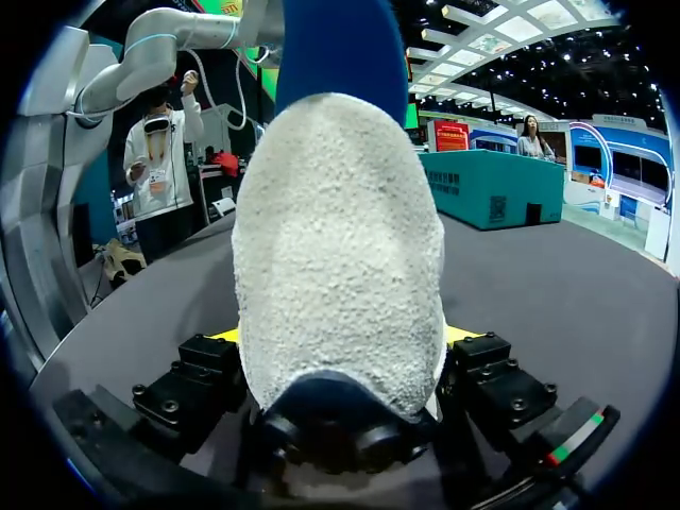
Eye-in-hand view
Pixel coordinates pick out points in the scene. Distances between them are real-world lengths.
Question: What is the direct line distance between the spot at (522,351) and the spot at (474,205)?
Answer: around 31.3 centimetres

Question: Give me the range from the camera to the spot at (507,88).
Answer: around 438.7 centimetres

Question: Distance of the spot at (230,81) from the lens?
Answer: around 405.4 centimetres

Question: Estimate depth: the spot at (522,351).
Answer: around 10.2 centimetres

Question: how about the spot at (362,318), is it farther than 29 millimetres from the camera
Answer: yes

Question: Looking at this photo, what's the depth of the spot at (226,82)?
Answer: around 399.4 centimetres

